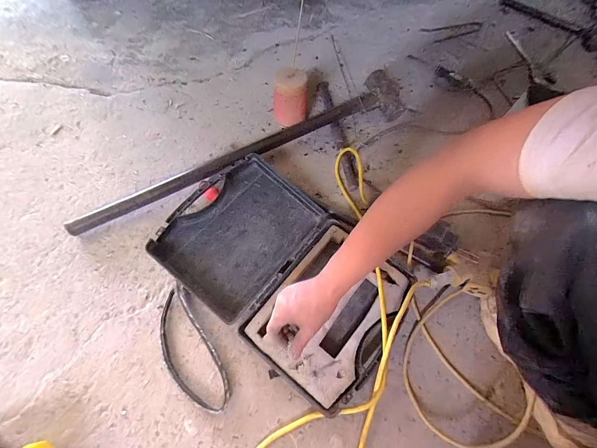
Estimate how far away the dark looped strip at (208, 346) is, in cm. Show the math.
Endpoints: (165, 303), (221, 412)
True size ≈ 21.9 cm
Apparent size = √((221 - 165)² + (412 - 303)²) = 123 px
Focal length ≈ 280 px
Distance from the camera = focal length · true size / apparent size = 280 · 21.9 / 123 = 49.9 cm
